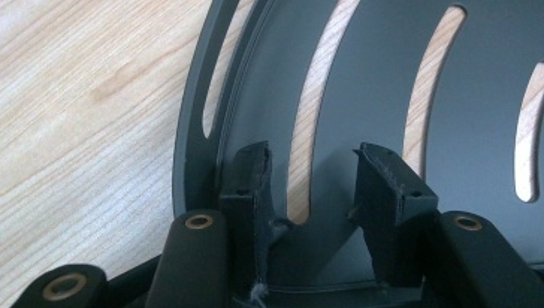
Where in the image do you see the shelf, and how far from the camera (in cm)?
[477,130], 10.2 cm

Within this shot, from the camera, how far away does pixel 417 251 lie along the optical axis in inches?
2.74

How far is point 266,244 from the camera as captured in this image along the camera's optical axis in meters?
0.087

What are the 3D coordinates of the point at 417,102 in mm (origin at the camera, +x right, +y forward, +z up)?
(49, 106, 17)

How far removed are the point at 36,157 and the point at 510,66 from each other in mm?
175

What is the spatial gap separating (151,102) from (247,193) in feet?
0.247

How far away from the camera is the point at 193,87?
0.257ft

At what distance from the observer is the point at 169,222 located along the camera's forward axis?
116 mm

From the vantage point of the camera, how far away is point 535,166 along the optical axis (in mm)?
99

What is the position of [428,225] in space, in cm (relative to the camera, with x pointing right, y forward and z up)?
(3.4, 6.9, -1.5)

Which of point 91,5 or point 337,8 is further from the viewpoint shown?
point 91,5

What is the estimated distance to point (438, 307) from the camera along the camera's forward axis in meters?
0.064

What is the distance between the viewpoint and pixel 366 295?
0.290 feet

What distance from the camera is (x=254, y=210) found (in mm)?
70

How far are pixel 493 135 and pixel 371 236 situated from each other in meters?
0.055

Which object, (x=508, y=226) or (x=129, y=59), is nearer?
(x=508, y=226)

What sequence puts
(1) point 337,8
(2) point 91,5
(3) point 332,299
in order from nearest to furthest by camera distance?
1. (3) point 332,299
2. (1) point 337,8
3. (2) point 91,5

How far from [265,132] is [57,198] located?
0.082m
